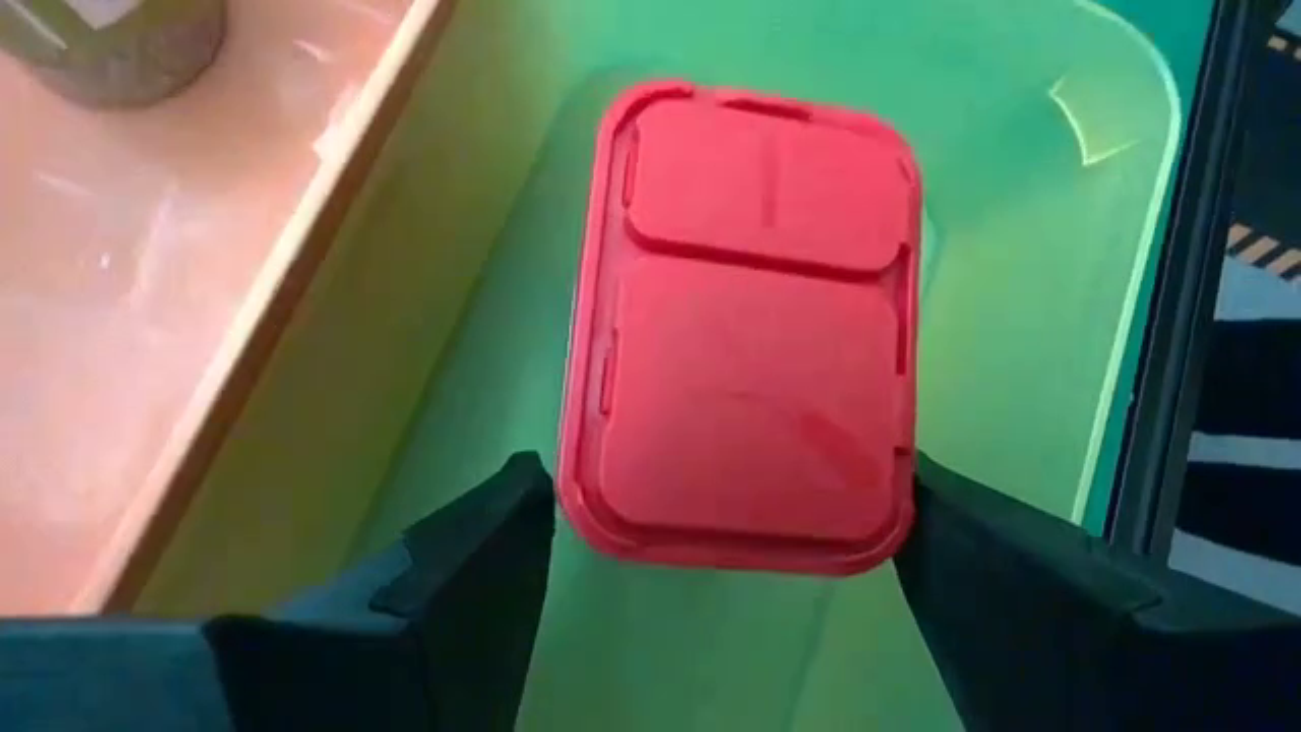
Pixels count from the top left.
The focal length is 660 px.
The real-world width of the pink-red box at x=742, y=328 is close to 5 centimeters.
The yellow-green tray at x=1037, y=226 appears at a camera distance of 15 centimeters.
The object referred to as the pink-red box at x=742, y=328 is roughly 7 centimeters long.
